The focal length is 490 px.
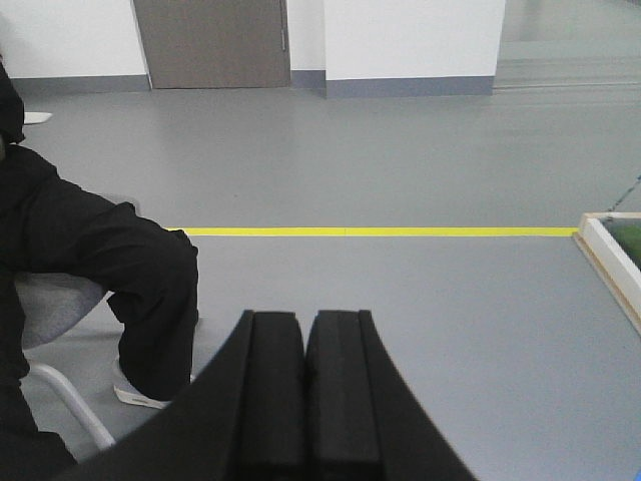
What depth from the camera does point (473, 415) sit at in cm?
111.3

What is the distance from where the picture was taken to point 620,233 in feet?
5.031

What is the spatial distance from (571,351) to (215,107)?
7.518 ft

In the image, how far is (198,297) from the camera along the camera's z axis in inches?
59.03

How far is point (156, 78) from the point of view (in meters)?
3.214

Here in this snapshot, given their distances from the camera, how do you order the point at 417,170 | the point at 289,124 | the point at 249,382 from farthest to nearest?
the point at 289,124
the point at 417,170
the point at 249,382

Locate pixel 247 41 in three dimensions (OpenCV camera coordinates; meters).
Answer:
(-0.378, -1.097, 3.056)

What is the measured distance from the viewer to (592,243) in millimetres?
1565

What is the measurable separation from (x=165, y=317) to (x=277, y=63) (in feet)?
8.228

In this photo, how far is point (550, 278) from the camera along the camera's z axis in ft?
4.903

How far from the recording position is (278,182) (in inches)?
82.31

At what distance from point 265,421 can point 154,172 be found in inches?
88.89

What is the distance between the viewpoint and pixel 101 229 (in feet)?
2.810

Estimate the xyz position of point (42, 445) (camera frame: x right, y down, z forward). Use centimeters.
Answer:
(-42.2, 35.6, 78.7)

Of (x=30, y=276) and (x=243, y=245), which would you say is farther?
(x=243, y=245)

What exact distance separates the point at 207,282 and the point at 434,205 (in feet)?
2.898

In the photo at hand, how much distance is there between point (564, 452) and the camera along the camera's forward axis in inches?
40.41

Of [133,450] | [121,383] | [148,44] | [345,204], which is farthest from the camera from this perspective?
[148,44]

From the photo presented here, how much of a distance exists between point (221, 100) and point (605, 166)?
2070 mm

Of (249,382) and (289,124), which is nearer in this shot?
(249,382)

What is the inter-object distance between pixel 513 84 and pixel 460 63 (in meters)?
0.395

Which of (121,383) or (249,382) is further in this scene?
(121,383)

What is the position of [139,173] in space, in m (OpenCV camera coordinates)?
(-0.763, -0.208, 2.235)
